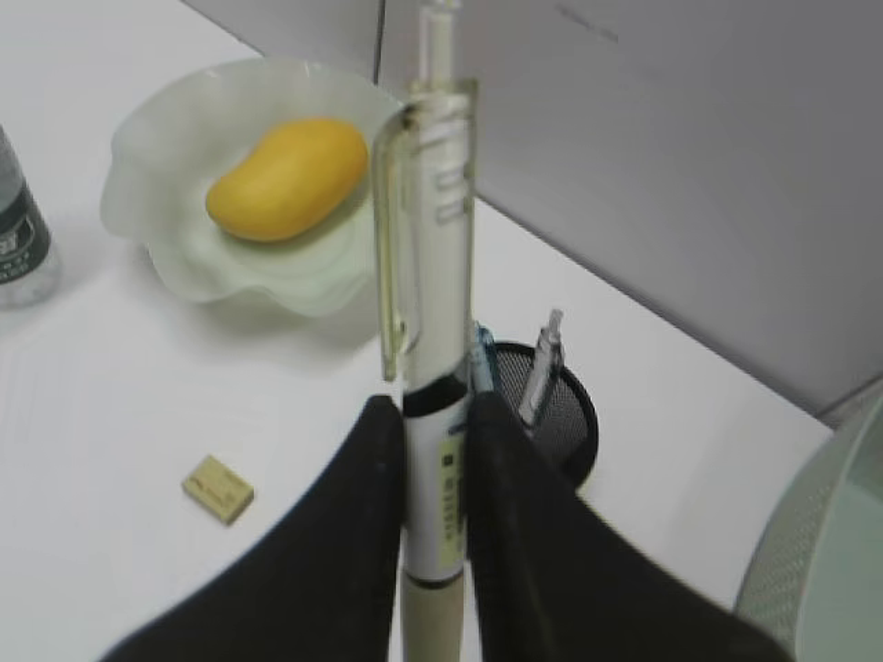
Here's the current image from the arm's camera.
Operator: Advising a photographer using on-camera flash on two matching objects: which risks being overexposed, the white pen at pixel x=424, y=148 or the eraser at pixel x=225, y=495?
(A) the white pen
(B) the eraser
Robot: (A)
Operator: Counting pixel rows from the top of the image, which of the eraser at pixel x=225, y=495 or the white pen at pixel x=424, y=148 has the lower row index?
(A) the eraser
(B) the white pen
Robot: (B)
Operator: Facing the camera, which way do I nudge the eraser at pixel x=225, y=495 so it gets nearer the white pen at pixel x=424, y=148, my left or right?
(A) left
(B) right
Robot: (A)
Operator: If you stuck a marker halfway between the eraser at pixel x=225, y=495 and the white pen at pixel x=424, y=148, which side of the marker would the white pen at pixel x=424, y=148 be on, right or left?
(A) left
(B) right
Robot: (B)
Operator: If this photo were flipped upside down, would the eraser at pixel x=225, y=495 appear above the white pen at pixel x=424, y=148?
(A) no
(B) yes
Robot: (B)
